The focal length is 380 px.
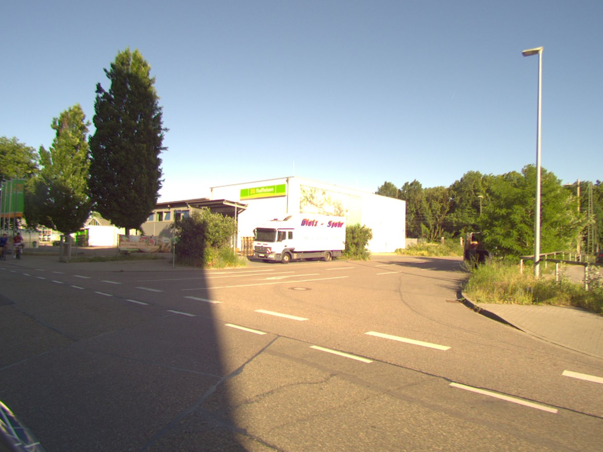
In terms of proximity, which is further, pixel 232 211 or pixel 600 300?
pixel 232 211

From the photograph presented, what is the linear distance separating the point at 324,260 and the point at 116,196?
1567cm

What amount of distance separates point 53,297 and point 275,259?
17.0 metres

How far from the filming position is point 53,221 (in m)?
33.9

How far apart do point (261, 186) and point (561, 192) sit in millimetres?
29261

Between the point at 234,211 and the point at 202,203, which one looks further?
the point at 202,203

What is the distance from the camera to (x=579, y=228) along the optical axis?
984 inches

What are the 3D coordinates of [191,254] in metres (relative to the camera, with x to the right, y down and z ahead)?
(-6.78, 1.75, 23.30)

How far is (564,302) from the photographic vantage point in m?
9.77

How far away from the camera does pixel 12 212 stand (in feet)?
123

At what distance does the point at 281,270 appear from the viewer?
79.6 ft

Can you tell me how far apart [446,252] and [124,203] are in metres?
41.9

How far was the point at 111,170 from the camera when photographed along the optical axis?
24839 millimetres

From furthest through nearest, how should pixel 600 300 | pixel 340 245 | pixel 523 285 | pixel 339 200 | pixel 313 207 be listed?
pixel 339 200
pixel 313 207
pixel 340 245
pixel 523 285
pixel 600 300

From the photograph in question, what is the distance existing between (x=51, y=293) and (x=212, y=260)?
41.2 ft

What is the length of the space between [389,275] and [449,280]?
3.50 m

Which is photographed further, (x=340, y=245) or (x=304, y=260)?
(x=340, y=245)

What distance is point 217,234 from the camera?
23868 millimetres

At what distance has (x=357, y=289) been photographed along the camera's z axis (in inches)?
556

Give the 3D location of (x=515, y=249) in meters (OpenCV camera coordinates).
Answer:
(11.31, 1.22, 20.00)

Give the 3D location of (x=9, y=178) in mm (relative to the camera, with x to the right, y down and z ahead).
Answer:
(-31392, -4907, 40541)

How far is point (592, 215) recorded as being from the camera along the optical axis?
78.5 feet

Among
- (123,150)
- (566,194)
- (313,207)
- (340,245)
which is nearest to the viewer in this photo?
(566,194)
